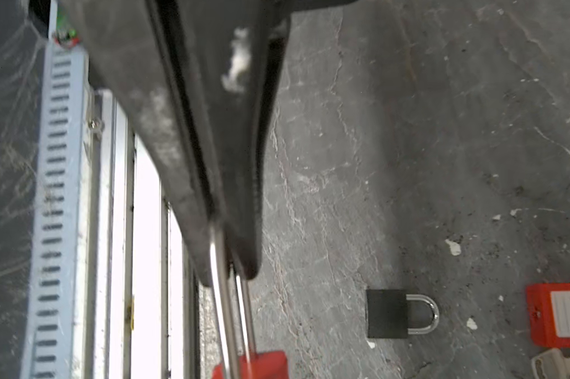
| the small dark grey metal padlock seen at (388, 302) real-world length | 54 mm |
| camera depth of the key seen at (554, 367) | 252 mm |
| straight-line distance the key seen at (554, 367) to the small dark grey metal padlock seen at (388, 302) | 117 mm |
